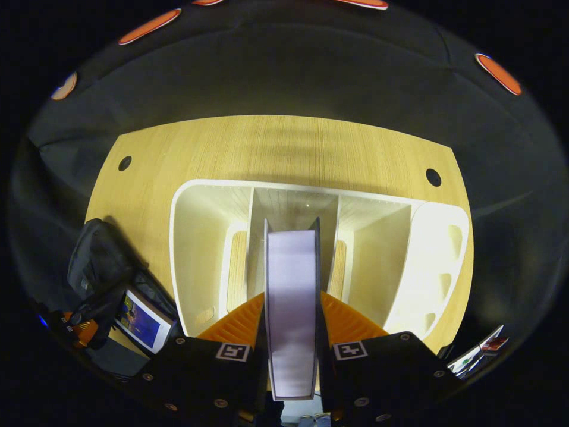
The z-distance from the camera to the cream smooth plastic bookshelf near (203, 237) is 9.8 inches.
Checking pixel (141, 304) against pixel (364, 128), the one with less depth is pixel (141, 304).
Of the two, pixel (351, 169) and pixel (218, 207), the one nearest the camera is pixel (218, 207).
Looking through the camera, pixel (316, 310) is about 4.3 inches away.
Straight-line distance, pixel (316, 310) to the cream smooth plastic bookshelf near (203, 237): 7.7 inches.
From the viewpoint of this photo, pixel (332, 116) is 15.3 inches away.
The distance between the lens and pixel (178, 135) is 16.3 inches.
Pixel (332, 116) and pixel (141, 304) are 24.7 inches apart.
